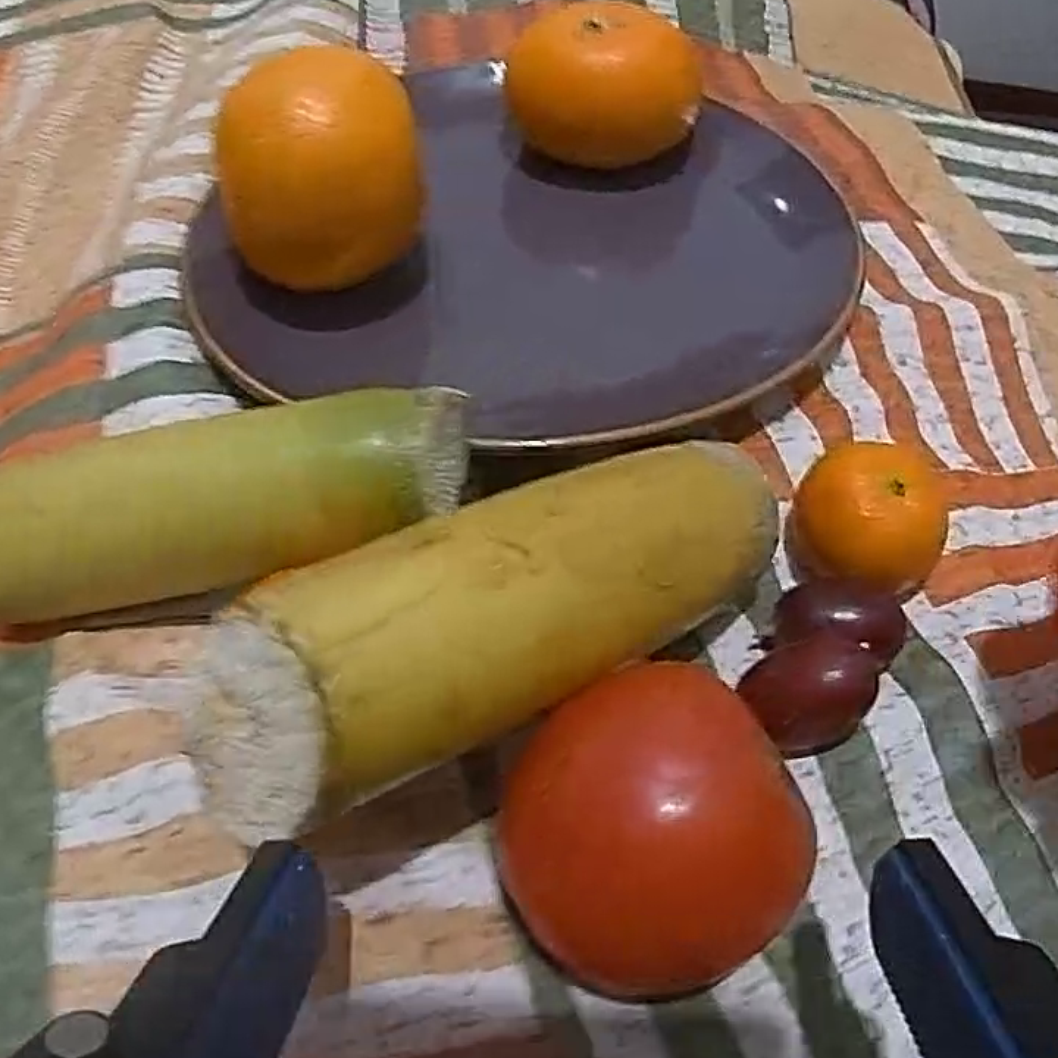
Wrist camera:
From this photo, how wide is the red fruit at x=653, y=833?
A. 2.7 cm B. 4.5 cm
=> B
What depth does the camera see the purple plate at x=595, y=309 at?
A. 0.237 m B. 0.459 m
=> A
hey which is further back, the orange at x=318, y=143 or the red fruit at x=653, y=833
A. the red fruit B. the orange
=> B
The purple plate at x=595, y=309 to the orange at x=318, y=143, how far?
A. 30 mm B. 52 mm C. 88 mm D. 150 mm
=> C
